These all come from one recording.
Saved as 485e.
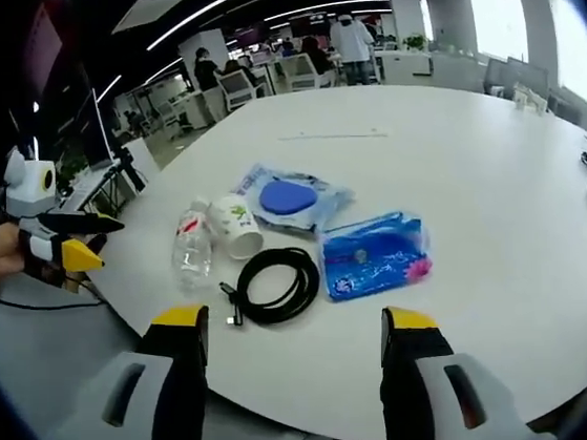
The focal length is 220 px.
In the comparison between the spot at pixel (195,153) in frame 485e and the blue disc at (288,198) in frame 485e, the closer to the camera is the blue disc at (288,198) in frame 485e.
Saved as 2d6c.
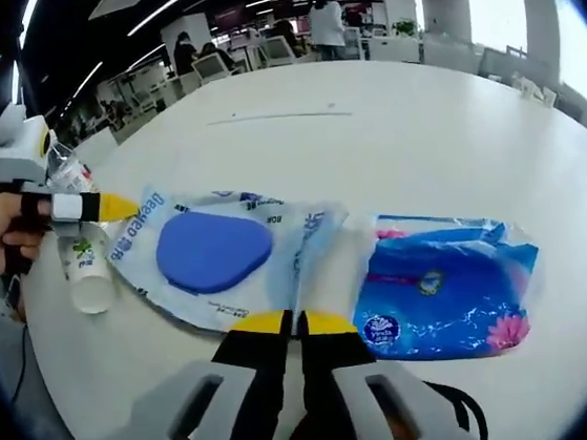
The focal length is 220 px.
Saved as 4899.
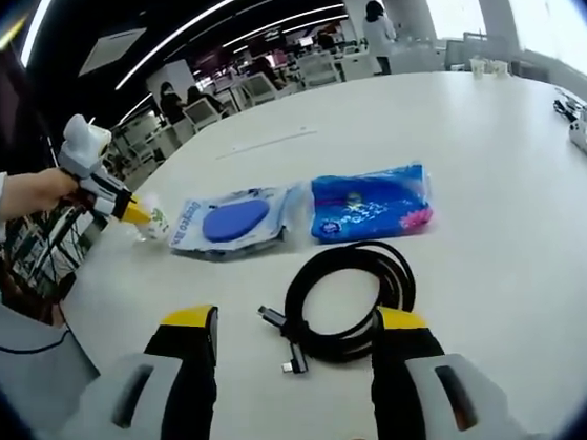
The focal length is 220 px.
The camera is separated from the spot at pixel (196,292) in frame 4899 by 9.3 inches.
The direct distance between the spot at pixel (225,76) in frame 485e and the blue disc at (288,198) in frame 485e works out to 117.6 inches.
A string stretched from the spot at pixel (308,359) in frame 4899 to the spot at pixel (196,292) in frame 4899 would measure 6.2 inches.
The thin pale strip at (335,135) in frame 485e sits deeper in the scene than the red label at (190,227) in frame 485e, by 8.6 inches.
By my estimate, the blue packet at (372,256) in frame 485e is 10.0 inches from the camera.
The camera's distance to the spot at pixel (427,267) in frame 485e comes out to 8.7 inches.
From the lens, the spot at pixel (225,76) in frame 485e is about 96.9 inches away.
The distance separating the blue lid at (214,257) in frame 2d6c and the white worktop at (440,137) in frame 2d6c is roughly 12.1 inches.
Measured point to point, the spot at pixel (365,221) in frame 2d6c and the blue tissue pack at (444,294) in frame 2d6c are 3.4 inches apart.
